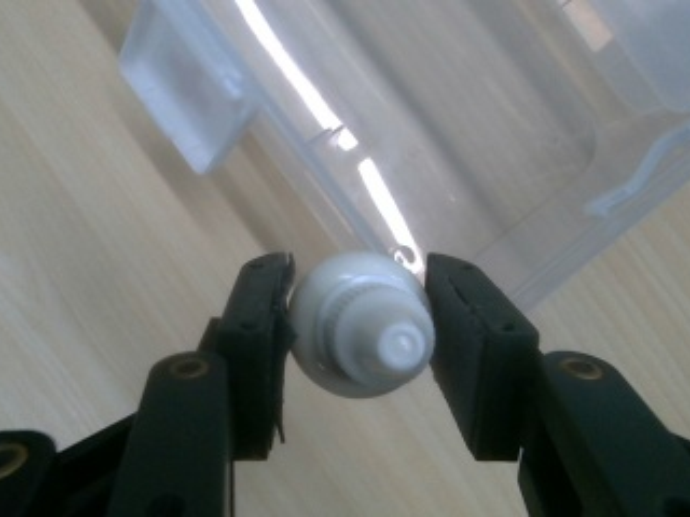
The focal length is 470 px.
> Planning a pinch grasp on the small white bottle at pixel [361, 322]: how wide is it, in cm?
~2.5 cm
